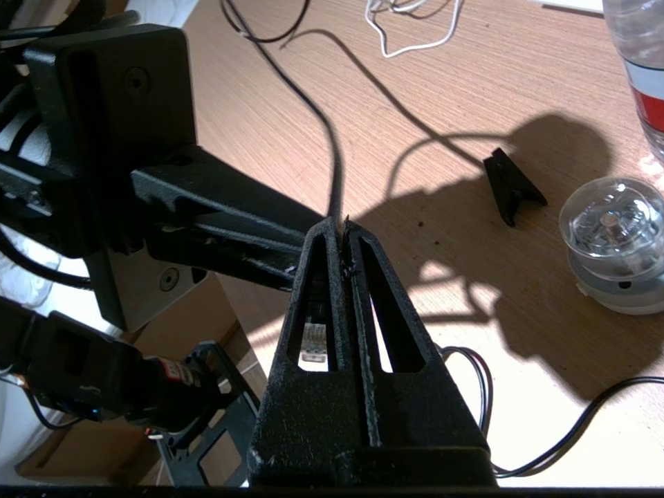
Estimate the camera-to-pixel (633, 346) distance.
27.5 centimetres
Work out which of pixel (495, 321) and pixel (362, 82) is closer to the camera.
pixel (495, 321)
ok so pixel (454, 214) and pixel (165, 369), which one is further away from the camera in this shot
pixel (165, 369)
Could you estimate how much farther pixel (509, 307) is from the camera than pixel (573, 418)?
4.9 centimetres
